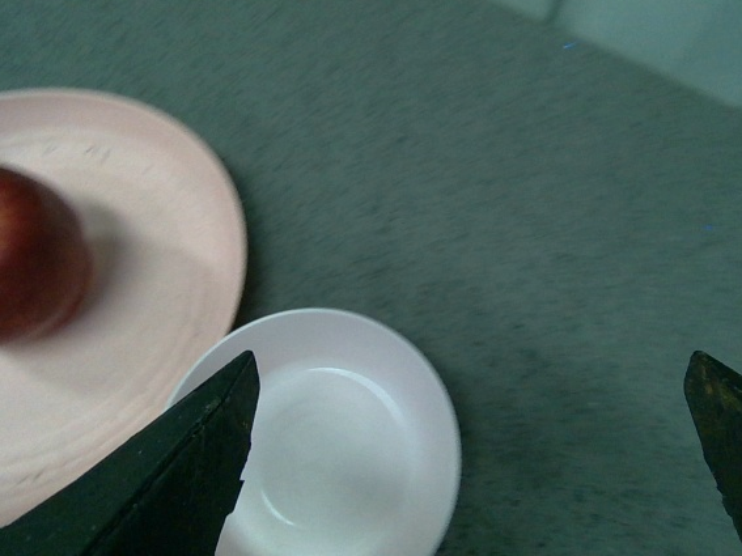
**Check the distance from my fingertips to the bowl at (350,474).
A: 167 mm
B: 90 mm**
A: 167 mm

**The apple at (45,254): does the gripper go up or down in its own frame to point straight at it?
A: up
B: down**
B: down

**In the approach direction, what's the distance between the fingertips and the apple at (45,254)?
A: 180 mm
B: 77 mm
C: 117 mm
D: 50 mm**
C: 117 mm

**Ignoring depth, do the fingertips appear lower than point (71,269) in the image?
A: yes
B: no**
A: yes

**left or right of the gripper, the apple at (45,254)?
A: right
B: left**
B: left

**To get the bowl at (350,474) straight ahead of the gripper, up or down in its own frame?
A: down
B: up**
A: down

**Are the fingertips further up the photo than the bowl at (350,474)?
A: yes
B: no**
A: yes

